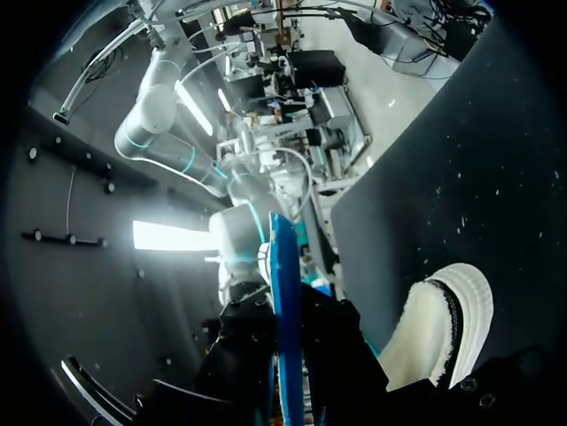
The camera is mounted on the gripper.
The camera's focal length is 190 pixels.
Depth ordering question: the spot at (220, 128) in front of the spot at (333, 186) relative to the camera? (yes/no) no
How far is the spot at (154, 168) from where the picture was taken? I'd estimate 2.16 m.
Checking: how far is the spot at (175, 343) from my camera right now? I'd estimate 2.22 m.
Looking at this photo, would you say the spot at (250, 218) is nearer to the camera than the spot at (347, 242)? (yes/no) yes
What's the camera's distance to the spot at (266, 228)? I'd say 0.37 m.
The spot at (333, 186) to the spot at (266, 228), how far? Approximately 1.02 m.
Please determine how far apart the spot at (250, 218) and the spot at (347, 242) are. I get 0.28 m.
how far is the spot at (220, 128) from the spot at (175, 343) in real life Looks like 5.50 m.
